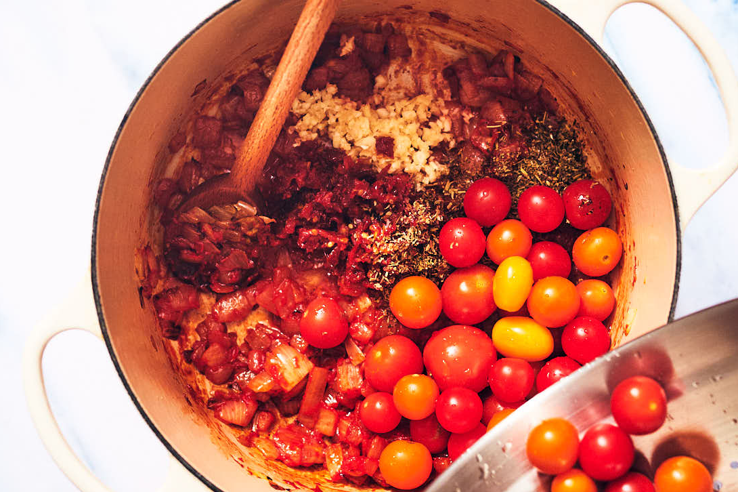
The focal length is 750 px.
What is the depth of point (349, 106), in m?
0.374
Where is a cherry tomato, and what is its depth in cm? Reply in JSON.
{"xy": [460, 357], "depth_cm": 35.7}
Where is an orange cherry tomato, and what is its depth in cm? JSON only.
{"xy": [683, 487], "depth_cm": 27.3}
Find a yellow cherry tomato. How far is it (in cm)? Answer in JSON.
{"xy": [522, 338], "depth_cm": 35.6}
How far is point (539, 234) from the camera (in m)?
0.376
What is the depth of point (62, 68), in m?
0.405
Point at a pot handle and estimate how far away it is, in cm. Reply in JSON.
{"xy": [55, 441], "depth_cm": 32.4}
